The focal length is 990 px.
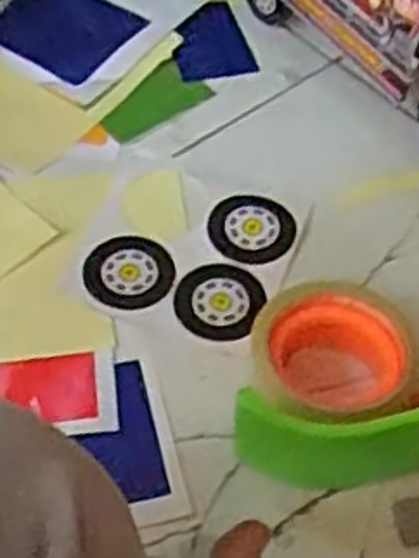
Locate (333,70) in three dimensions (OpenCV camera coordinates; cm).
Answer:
(9.6, -16.1, 76.2)

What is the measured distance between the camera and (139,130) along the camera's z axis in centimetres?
71.5

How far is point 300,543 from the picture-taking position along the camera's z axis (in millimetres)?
523

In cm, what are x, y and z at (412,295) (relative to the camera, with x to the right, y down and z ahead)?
(13.0, 1.0, 63.2)

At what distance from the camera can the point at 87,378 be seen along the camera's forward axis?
0.59 metres

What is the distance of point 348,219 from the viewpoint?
667 millimetres

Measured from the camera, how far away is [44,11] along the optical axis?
759 mm

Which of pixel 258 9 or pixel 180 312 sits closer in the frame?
pixel 180 312

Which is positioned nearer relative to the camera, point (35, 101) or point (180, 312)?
point (180, 312)

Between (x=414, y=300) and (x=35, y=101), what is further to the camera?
(x=35, y=101)

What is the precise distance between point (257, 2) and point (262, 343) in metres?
0.34

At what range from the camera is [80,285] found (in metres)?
0.62

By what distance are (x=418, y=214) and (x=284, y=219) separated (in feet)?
0.30

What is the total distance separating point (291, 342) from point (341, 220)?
0.428ft

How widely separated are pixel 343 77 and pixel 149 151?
170mm

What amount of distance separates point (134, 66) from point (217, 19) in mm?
85

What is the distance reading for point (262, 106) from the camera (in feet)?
2.42

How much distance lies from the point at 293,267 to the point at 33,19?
29.6cm

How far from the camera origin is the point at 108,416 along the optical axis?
22.52 inches

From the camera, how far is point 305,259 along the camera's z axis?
645 mm

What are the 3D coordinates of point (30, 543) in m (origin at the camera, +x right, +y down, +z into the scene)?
(-0.057, 0.084, 0.316)
